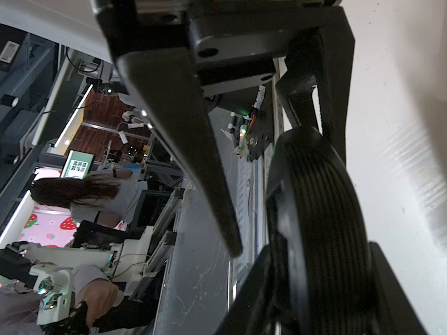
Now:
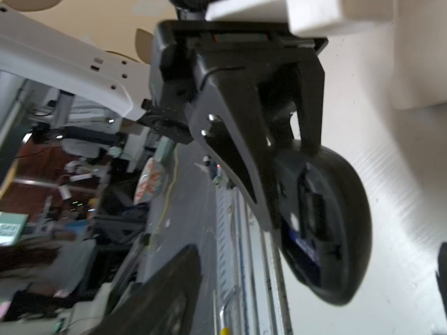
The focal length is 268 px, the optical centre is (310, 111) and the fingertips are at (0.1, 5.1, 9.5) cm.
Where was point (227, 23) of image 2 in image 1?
out of view
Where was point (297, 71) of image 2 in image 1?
[319, 38]
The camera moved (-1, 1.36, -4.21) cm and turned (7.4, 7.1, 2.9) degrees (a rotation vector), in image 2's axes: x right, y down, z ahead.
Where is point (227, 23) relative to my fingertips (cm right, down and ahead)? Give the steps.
Same point in image 1: out of view, so can't triangulate
Depth ≈ 14.6 cm
Right of the camera ≈ -4.6 cm
Down from the camera ≈ -4.5 cm
From the fingertips = (right, down, depth) - fingertips = (-4.6, -4.5, 14.6) - (0.1, 5.1, 9.5) = (-4.7, -9.6, 5.1) cm
Between the fingers? no
